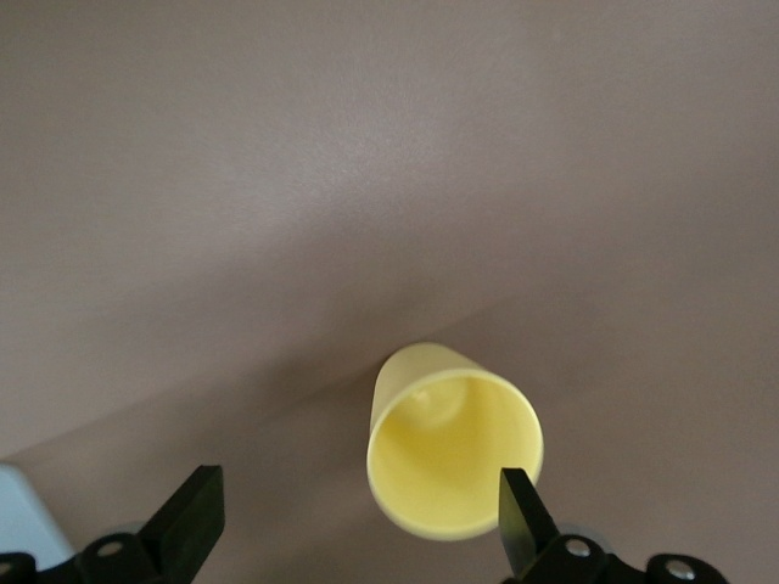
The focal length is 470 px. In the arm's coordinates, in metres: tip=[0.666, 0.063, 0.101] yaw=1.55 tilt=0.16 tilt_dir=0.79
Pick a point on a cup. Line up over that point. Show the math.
Cup: pixel (450, 422)
Spot straight below the gripper: (353, 367)
Gap right in the image ≈ 0.055 m
Gap up in the image ≈ -0.033 m
Image right, in the arm's axes = (cos(yaw), sin(yaw)) = (cos(1.55), sin(1.55)) = (0.021, 1.000)
Image up, in the arm's axes = (-sin(yaw), cos(yaw)) = (-1.000, 0.021)
Move = gap right × image right + gap up × image up = 0.055 × (0.021, 1.000) + (-0.033) × (-1.000, 0.021) = (0.034, 0.054) m
Goal = tip + move = (0.666, 0.063) + (0.034, 0.054) = (0.700, 0.117) m
Length of the move = √(0.034² + 0.054²) = 0.064 m
Lined up before moving (within 0.02 m)? 0.064 ≥ 0.02, so no
